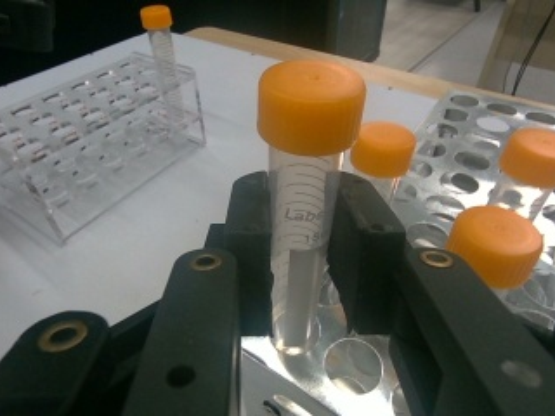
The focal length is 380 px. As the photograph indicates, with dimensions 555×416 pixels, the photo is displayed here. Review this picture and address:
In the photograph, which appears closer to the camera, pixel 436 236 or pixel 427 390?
pixel 427 390

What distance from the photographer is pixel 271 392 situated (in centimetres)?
13.9

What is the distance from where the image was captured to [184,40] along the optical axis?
0.57 metres

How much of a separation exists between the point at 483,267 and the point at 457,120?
19.0cm

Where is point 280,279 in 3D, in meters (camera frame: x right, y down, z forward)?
(0.001, 0.018, 0.094)

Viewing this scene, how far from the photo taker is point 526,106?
0.832 feet

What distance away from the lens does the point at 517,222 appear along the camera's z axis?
0.10 meters

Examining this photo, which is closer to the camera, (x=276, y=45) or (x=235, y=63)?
(x=235, y=63)

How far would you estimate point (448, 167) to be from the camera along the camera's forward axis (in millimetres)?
205

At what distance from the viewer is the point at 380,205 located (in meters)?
0.08

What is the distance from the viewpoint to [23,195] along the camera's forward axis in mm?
254

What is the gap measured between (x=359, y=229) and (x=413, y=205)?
0.391 ft

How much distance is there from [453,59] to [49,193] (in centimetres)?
246.1

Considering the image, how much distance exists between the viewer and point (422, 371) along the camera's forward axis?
0.07 m

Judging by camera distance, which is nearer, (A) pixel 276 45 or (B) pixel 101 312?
(B) pixel 101 312

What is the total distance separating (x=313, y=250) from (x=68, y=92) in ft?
0.94

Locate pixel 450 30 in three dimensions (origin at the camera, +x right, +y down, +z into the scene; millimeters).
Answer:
(1193, -1230, 2606)

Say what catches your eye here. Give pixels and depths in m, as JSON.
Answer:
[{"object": "orange cap", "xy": [309, 113], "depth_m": 0.060}, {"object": "metal rack", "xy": [477, 122], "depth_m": 0.239}]
